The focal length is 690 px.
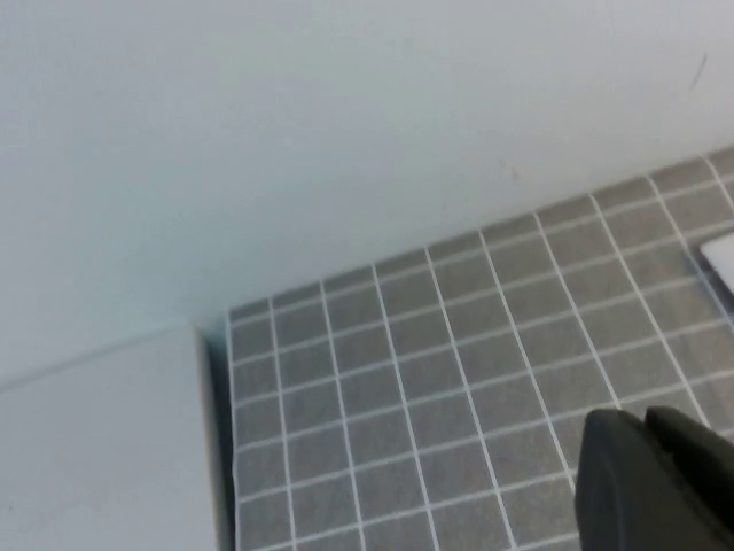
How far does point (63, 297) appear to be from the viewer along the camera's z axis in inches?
23.11

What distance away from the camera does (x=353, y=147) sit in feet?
1.706

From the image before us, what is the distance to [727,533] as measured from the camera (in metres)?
0.076

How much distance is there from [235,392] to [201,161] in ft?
0.662

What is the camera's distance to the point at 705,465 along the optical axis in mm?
91

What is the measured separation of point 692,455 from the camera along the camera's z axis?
93 millimetres

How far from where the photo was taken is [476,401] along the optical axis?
525 mm

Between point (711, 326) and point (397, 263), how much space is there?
0.257 meters

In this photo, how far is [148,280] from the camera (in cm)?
59.2

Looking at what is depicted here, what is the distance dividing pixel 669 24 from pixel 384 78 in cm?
20.4

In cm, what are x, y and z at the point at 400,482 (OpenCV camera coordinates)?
(2.8, 14.3, 50.3)

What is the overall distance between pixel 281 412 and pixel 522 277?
229mm

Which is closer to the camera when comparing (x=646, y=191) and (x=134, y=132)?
(x=134, y=132)

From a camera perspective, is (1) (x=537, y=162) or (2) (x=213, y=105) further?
(1) (x=537, y=162)

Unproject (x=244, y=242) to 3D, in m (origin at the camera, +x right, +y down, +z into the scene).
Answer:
(-0.098, -0.035, 0.578)

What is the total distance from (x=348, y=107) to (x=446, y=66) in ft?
0.241

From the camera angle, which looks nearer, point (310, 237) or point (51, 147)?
point (51, 147)

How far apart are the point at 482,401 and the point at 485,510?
82 millimetres

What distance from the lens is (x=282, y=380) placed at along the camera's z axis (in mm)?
584

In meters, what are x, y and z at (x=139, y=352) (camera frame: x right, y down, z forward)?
(-0.208, 0.063, 0.647)

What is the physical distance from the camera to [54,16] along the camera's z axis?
0.397 m
